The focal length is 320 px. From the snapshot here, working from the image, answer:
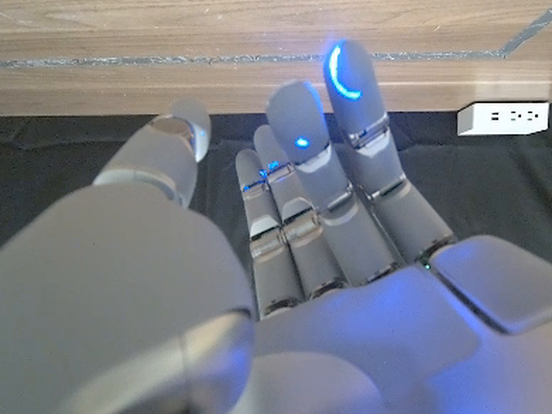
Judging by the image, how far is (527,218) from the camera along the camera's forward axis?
559 mm

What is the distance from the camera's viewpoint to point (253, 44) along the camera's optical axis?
1.168 ft

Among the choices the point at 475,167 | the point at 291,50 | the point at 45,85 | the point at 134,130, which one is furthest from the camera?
the point at 134,130

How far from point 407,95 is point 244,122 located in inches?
12.49

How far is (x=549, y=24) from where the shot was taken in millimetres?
274

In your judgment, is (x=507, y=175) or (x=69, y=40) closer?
(x=69, y=40)

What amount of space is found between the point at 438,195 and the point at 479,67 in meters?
0.270

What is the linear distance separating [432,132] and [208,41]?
0.459 metres

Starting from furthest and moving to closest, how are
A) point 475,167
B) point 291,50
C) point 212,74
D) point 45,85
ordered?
point 475,167
point 45,85
point 212,74
point 291,50

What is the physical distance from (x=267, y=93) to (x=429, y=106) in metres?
0.299

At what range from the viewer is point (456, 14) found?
273 millimetres

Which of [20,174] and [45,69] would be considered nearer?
[45,69]

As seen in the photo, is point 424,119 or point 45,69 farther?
point 424,119

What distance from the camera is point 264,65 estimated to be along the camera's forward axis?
410 millimetres

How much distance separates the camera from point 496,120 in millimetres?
527

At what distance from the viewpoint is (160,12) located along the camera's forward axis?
1.000 ft

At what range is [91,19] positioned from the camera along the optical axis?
1.061 ft

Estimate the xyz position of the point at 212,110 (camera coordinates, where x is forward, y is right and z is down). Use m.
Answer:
(0.633, -0.115, -0.168)

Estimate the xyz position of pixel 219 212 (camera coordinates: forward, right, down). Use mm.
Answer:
(672, -109, 11)

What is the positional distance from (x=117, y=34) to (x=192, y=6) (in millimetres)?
105

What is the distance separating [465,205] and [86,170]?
77.2cm

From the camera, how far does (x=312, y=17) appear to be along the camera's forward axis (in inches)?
11.65

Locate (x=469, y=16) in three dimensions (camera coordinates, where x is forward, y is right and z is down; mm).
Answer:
(271, 179, -162)
